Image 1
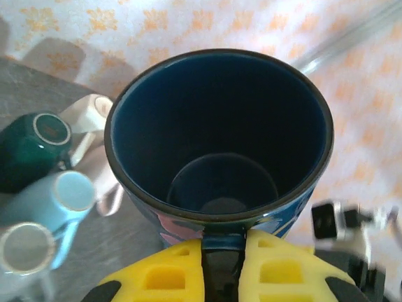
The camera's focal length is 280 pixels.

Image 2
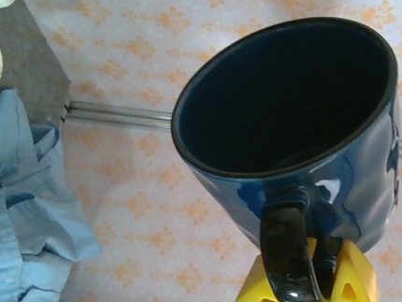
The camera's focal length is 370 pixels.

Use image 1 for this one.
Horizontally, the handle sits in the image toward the left.
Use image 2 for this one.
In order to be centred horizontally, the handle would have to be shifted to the left.
